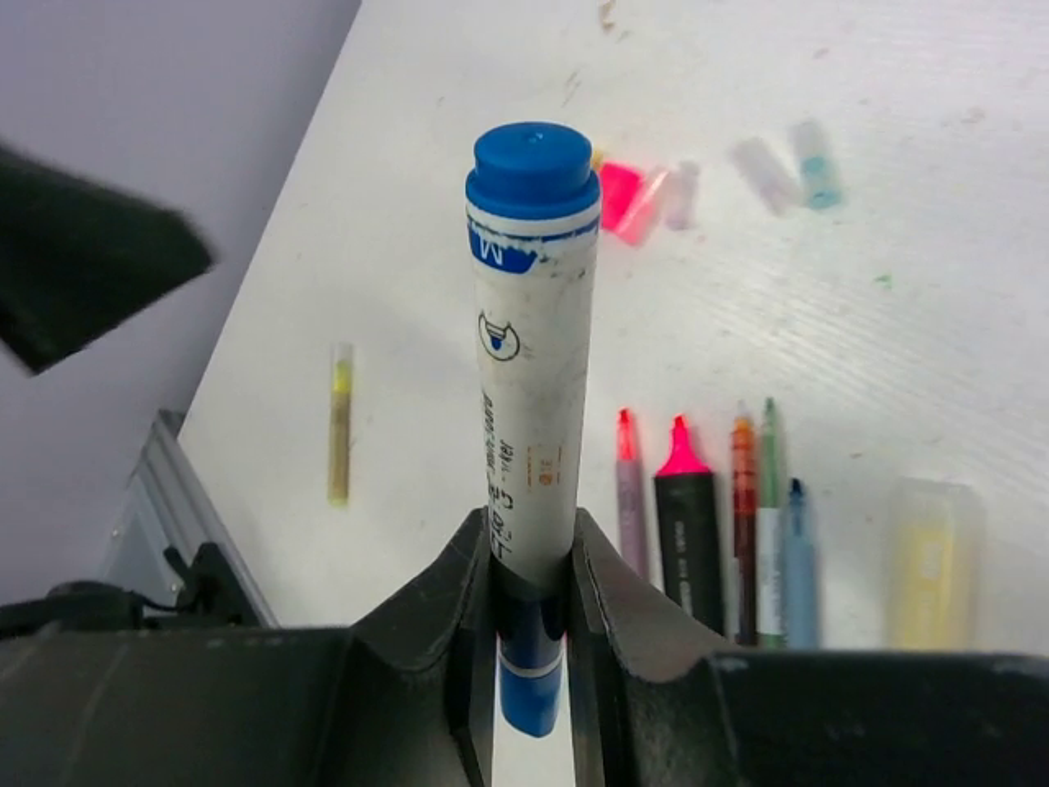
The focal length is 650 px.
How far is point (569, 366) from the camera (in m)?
0.083
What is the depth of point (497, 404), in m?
0.088
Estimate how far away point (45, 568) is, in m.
0.665
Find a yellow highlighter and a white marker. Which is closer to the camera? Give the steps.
Yellow highlighter: at (345, 351), depth ≈ 47.8 cm
White marker: at (533, 192), depth ≈ 6.7 cm
Compare the depths: 6.7 < 47.8
Closer: white marker
